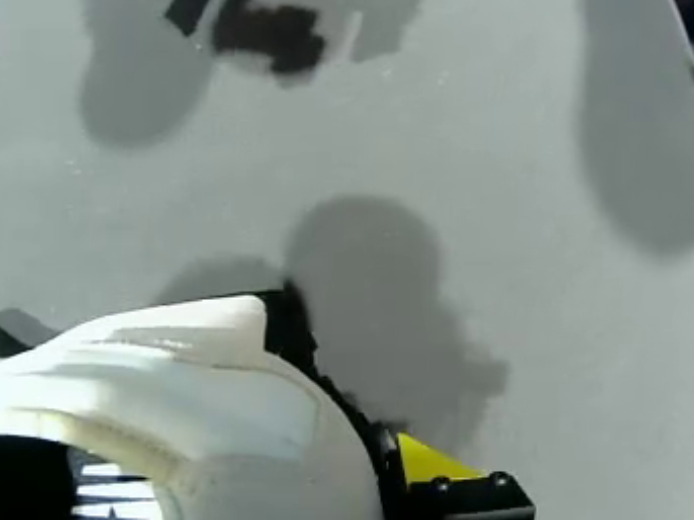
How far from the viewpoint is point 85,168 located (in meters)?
0.187

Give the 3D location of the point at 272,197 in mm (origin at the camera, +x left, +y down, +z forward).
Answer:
(35, -29, 194)

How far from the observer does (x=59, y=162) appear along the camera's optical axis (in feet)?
0.610

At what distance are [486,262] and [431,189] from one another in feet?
0.145

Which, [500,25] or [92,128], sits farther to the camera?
[500,25]

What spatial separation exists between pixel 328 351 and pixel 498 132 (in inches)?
5.46

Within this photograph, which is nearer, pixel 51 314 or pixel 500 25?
pixel 51 314

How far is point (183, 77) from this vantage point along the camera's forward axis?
7.66 inches

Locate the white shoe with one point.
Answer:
[225,454]

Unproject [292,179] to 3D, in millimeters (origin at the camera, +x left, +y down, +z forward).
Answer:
(26, -37, 196)

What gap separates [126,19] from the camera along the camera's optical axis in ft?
0.636

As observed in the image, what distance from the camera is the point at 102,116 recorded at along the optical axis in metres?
0.190

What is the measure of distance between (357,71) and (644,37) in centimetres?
21.6

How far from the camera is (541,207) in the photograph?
0.205m

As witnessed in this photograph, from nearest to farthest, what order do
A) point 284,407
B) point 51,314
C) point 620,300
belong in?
point 284,407 → point 51,314 → point 620,300

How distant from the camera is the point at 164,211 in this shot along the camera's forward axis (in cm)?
19.0

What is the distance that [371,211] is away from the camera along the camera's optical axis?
0.197m

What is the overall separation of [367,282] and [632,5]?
284mm
